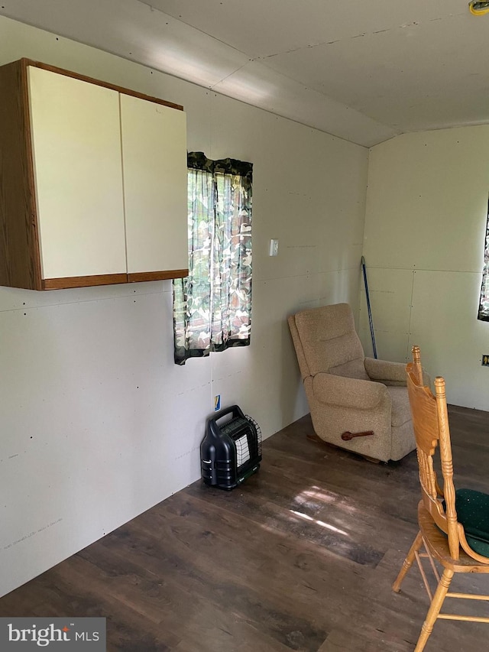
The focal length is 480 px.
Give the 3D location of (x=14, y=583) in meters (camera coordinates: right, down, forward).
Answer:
(-0.96, 1.08, 2.02)

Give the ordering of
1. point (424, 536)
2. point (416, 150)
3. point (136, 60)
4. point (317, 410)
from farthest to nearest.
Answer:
point (416, 150) → point (317, 410) → point (136, 60) → point (424, 536)

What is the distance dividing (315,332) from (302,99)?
1568 millimetres

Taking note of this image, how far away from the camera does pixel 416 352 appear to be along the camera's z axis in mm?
2012

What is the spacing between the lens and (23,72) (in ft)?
5.13

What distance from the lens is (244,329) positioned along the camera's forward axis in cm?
303

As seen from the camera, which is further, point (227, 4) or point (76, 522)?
point (76, 522)

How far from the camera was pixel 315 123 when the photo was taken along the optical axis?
11.8 feet

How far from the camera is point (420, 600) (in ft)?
6.53

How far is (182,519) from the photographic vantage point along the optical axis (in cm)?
254

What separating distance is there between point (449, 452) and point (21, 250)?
1.59 metres

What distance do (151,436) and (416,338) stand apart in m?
2.90

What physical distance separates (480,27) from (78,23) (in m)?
1.69

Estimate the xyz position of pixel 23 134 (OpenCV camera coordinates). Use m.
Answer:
(-0.73, -0.64, 1.60)

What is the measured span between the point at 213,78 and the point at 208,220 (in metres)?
0.74

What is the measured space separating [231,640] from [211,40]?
2.50m

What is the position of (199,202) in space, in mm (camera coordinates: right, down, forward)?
(-240, -653, 2545)

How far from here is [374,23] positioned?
6.79ft

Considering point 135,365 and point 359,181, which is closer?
point 135,365

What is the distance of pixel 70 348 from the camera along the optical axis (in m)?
2.13

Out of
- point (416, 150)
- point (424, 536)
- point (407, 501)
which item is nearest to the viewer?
point (424, 536)

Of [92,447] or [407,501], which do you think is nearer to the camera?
[92,447]

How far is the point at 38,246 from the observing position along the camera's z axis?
1654mm
